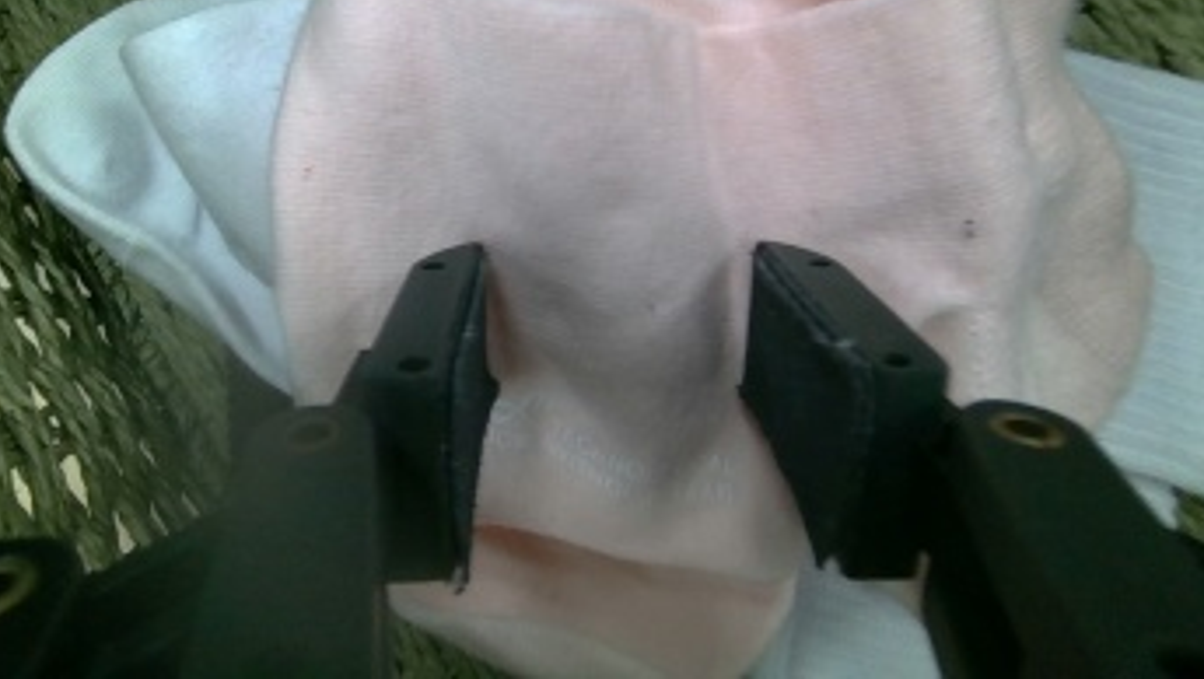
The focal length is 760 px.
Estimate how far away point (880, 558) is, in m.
0.071
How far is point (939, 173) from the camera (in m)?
0.099
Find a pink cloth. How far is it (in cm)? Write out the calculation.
Position in the image: (670, 50)
Edge pixels: (278, 257), (1142, 257)
Span in pixels = 1142 - 278 = 864 px
Physical span ≈ 12.5 cm
Distance from the camera = focal length · physical span / span in pixels = 760 · 12.5 / 864 = 11.0 cm
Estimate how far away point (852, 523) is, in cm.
7.0
